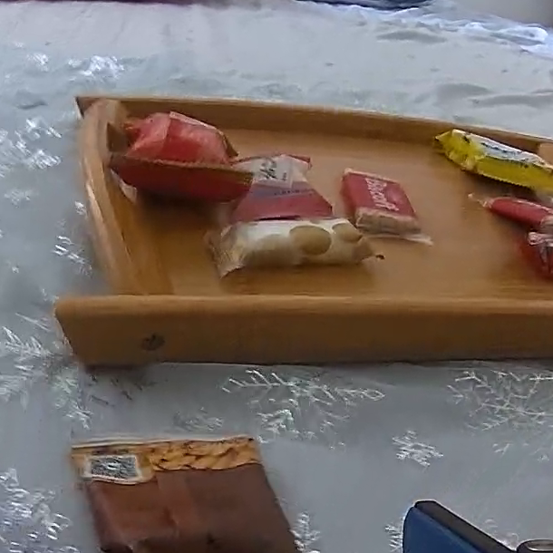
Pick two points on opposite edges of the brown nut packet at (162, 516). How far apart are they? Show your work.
True span ~ 4.9 cm
Edge pixels: (91, 517), (284, 515)
Span in pixels = sqrt((284 - 91)**2 + (517 - 515)**2) = 193 px
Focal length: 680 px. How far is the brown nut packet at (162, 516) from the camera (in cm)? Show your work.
Depth = focal length * true span / span in pixels = 680 * 4.9 / 193 = 17.3 cm
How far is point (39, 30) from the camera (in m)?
0.749
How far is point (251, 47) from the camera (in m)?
0.727
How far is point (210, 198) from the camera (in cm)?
30.8
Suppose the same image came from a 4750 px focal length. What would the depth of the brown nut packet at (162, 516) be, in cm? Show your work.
Depth = focal length * true span / span in pixels = 4750 * 4.9 / 193 = 120.6 cm
